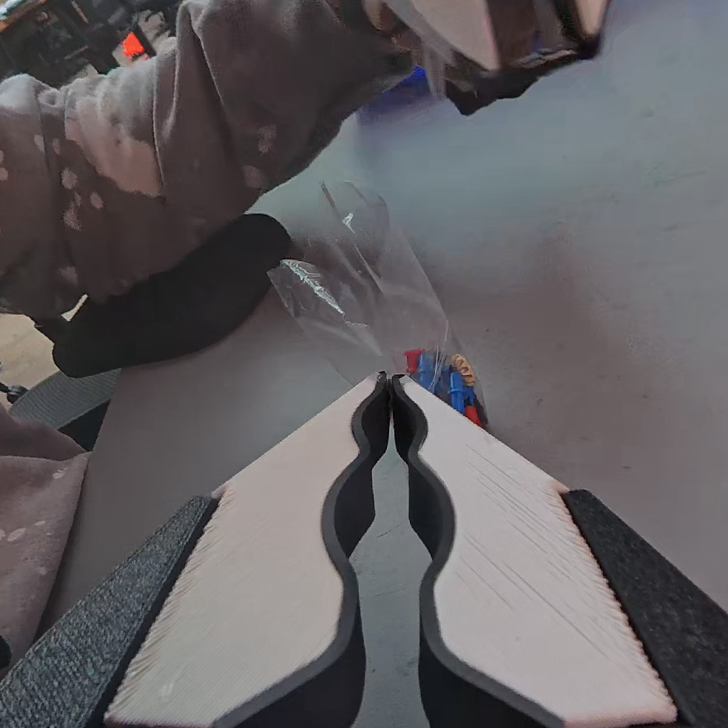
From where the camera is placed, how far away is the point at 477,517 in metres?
0.088

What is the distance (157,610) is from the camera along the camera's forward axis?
2.91 inches

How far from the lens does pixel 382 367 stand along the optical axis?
0.872 ft

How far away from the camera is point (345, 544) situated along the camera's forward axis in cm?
9.7

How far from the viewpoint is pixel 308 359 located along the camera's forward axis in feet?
1.020

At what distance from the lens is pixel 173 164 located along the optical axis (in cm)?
35.8

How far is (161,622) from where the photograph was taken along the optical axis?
0.072m

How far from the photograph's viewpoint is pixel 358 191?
422mm
